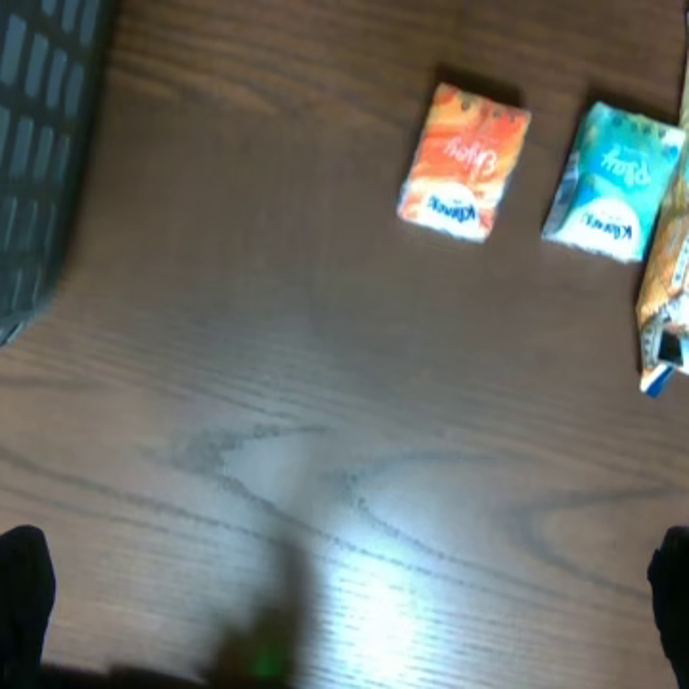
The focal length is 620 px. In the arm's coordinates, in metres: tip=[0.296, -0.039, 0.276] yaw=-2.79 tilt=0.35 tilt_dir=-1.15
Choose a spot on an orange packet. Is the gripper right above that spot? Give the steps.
Orange packet: pixel (475, 131)
Where the gripper would land: (356, 351)
Error right in the image ~ 0.062 m
Error up in the image ~ 0.122 m
Image right, in the arm's axes = (cos(yaw), sin(yaw)) = (cos(-2.79), sin(-2.79)) = (-0.939, -0.344)
Image up, in the arm's axes = (-sin(yaw), cos(yaw)) = (0.344, -0.939)
Move = error right * image right + error up * image up = 0.062 * (-0.939, -0.344) + 0.122 * (0.344, -0.939) = (-0.016, -0.136) m
Goal = tip + move = (0.296, -0.039) + (-0.016, -0.136) = (0.280, -0.175) m
Length of the move = sqrt((-0.016)**2 + (-0.136)**2) = 0.137 m
Lined up (within 0.02 m)? 0.137 >= 0.02, so no
